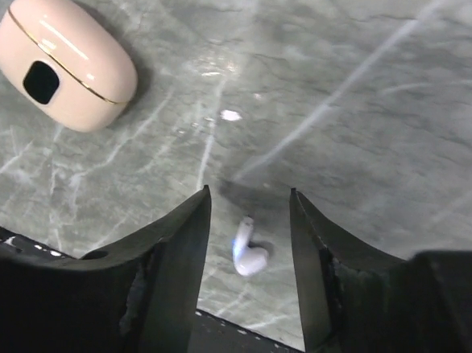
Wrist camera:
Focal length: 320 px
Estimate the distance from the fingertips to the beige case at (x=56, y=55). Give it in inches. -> 3.8
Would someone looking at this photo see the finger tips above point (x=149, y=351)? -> yes
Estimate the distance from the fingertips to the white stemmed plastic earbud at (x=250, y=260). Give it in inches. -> 1.7
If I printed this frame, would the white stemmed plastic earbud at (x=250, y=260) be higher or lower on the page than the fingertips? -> lower
